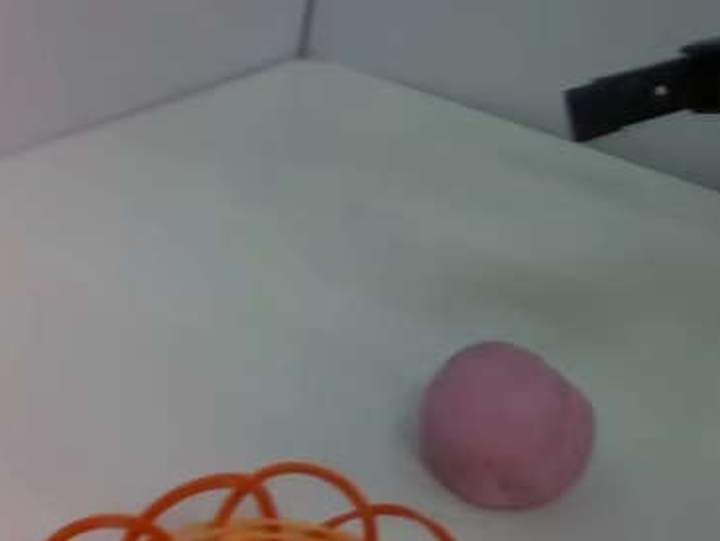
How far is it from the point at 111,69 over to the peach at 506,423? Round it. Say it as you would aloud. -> Thirty-six centimetres
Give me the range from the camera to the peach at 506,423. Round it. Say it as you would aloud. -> Forty centimetres
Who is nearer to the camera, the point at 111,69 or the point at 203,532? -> The point at 203,532
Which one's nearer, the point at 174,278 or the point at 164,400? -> The point at 164,400
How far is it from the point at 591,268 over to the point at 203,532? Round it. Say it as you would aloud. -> Thirty-three centimetres
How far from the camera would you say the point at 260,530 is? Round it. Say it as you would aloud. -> Thirty-five centimetres
